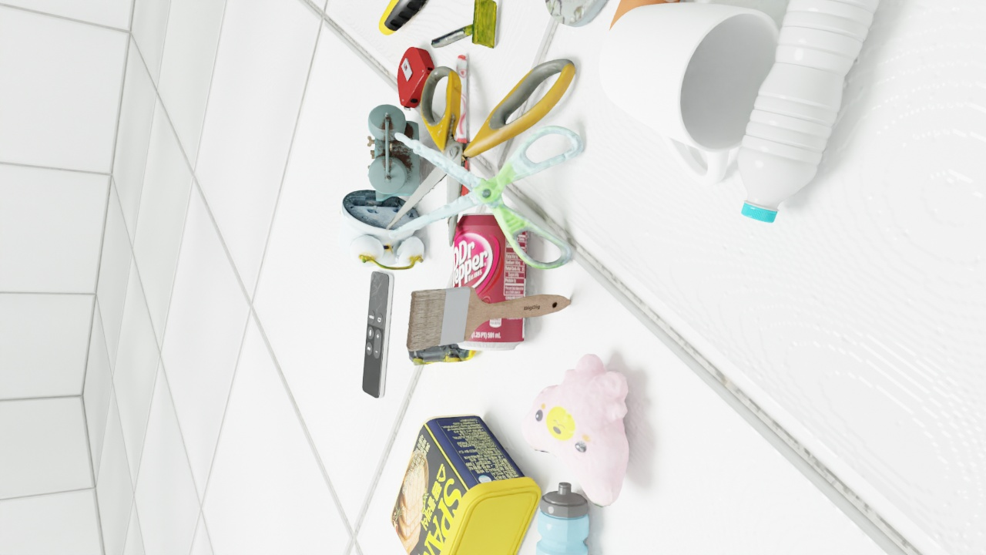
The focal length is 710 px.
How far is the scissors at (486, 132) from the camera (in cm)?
62.7
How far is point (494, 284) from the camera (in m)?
0.58
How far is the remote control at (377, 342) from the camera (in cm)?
82.9
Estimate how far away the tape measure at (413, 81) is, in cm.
77.0
